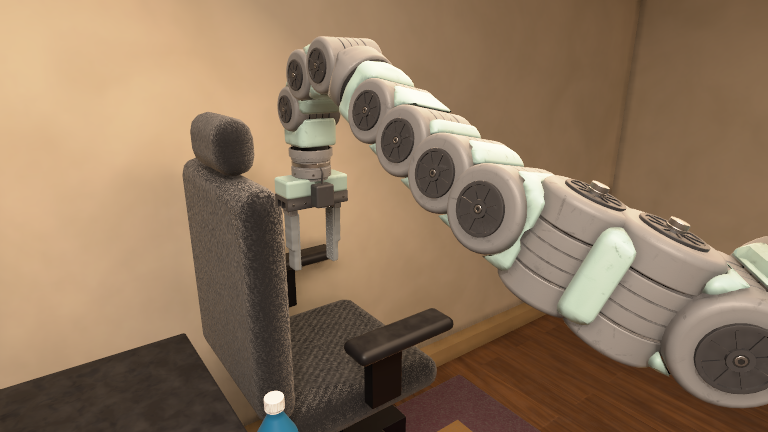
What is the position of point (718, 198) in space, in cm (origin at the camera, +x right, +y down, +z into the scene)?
(185.0, -9.7, 264.6)

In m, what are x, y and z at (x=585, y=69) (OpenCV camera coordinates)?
(1.106, -0.804, 2.626)

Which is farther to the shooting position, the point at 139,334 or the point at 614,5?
the point at 614,5

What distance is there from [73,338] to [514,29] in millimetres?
2118

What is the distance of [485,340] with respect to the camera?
2565 millimetres

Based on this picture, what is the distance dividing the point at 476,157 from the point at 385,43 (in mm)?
1502

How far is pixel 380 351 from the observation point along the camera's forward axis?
120.0 centimetres

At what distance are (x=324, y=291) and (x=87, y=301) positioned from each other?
0.826 m

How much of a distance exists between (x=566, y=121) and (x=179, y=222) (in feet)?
6.797

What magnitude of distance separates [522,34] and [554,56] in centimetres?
28.5

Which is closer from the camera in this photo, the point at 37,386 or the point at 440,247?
the point at 37,386

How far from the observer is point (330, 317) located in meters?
1.736

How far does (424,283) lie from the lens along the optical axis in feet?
7.499

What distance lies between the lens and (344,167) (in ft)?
6.074

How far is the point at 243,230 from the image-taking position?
3.407ft

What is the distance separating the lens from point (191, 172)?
4.301ft

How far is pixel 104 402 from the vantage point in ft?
3.355

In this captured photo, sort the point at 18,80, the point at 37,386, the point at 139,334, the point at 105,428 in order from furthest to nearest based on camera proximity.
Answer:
the point at 139,334 → the point at 18,80 → the point at 37,386 → the point at 105,428

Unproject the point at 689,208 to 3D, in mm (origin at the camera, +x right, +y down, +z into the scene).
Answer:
(1772, -43, 2774)

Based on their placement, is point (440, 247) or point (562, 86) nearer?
point (440, 247)

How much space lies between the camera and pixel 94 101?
4.307ft

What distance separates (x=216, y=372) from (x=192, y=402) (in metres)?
0.767

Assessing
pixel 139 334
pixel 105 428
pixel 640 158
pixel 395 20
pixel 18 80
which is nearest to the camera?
pixel 105 428
